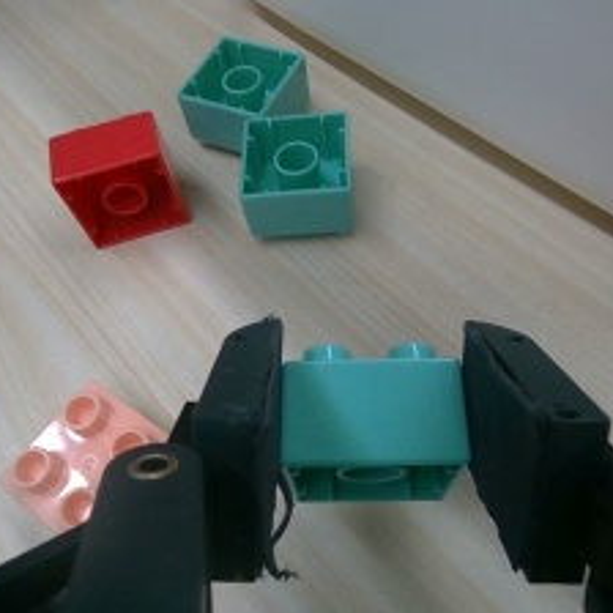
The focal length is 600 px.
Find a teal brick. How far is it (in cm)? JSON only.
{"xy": [373, 417], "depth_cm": 9.6}
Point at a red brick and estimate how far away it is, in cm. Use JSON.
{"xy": [119, 176], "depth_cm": 17.3}
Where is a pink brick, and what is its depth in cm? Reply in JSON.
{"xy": [77, 452], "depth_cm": 13.9}
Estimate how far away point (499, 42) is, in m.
0.15
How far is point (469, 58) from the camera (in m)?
0.17
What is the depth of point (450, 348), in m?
0.16
